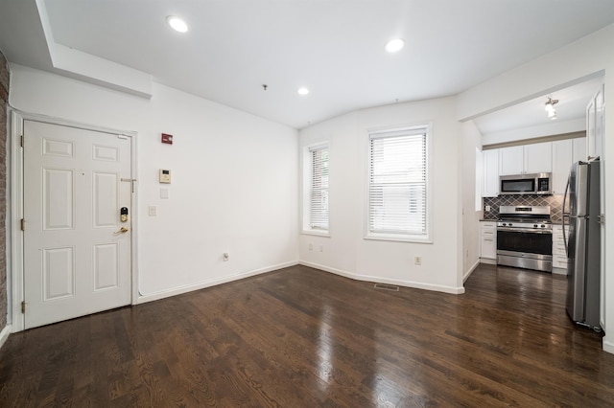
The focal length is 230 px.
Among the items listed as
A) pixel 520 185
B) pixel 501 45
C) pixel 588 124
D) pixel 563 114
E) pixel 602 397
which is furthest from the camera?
pixel 520 185

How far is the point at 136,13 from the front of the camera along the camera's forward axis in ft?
6.40

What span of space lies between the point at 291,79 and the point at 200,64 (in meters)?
1.08

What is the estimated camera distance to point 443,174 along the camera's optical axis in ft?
11.2

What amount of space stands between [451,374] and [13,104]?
4616mm

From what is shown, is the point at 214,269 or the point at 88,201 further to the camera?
the point at 214,269

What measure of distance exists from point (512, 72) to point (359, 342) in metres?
3.49

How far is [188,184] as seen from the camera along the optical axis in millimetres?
3344

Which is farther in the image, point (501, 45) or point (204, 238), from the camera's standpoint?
point (204, 238)

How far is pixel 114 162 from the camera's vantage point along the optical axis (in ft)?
9.18

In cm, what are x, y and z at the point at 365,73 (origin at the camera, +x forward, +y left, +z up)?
(281, -71, 160)

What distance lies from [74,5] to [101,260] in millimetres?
2491

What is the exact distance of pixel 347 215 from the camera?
407cm

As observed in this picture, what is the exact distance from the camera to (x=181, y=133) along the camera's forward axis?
329cm

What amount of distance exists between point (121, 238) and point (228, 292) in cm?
152

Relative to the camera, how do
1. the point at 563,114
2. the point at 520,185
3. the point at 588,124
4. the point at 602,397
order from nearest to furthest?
the point at 602,397 → the point at 588,124 → the point at 563,114 → the point at 520,185

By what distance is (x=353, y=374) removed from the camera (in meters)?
1.72

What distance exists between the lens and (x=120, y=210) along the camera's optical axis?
2820 millimetres

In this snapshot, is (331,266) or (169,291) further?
(331,266)

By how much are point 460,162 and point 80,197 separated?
490 centimetres

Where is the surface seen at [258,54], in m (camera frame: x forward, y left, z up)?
(2.47, 0.52, 1.61)

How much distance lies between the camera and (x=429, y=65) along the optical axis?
104 inches

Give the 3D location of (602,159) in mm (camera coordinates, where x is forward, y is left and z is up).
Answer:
(2203, -2838, 428)
